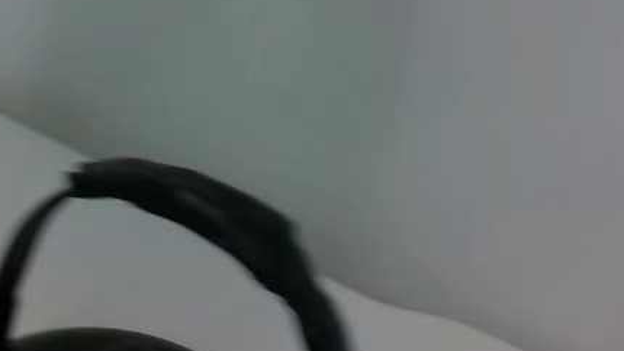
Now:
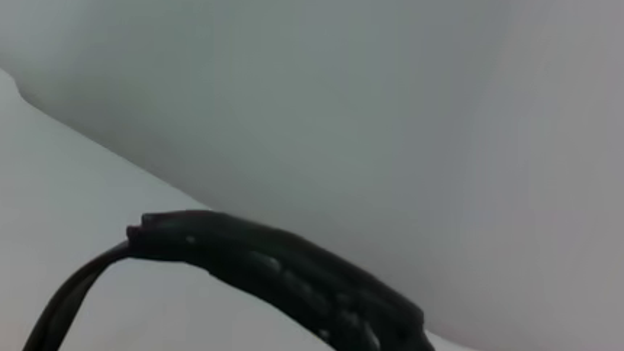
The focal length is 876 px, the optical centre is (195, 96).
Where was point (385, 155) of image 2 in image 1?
[316, 138]
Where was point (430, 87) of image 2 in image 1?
[351, 74]
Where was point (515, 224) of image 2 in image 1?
[431, 191]
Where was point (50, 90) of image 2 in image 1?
[13, 98]
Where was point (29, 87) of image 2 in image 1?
out of view
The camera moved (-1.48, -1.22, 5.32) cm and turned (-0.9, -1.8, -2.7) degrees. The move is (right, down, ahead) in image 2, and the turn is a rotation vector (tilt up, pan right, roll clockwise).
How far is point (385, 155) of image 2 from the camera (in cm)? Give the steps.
Match in image 1: (316, 138)
Lens distortion: small
Corrected for the turn = (316, 138) rotated by (0.9, 1.8, 2.7) degrees = (342, 131)
Shift in x = 342 - 385 = -43 px
Pixels from centre = 342 - 195 = 147 px
Depth = (focal length * move right - pixels from centre * move ahead) / shift = (876 * (-1.48) - 147 * 5.32) / (-43) = (-1296.48 - 782.04) / (-43) = -2078.52 / (-43) = 48.3 cm
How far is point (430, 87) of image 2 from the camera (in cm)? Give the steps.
Match in image 1: (351, 74)
Lens distortion: small
Corrected for the turn = (351, 74) rotated by (0.9, 1.8, 2.7) degrees = (381, 68)
Shift in x = 381 - 430 = -49 px
Pixels from centre = 381 - 195 = 186 px
Depth = (focal length * move right - pixels from centre * move ahead) / shift = (876 * (-1.48) - 186 * 5.32) / (-49) = (-1296.48 - 989.52) / (-49) = -2286 / (-49) = 46.7 cm
